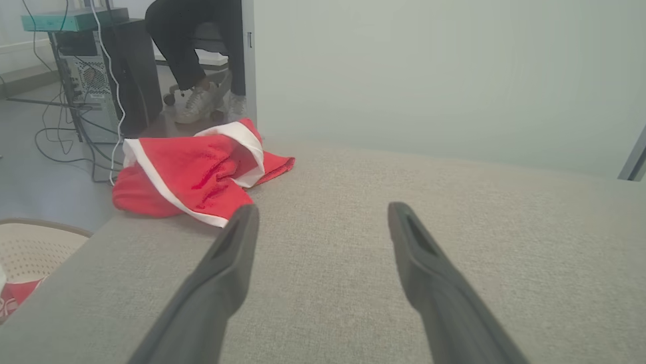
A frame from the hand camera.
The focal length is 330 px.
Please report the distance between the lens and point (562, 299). Maybe 275 mm.
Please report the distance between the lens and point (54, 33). Maybe 1194 mm.
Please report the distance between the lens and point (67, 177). Maybe 1218 mm.
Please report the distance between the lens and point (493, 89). Maybe 782 mm.
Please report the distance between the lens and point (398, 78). Maybe 812 mm.
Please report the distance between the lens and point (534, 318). Maybe 260 mm.
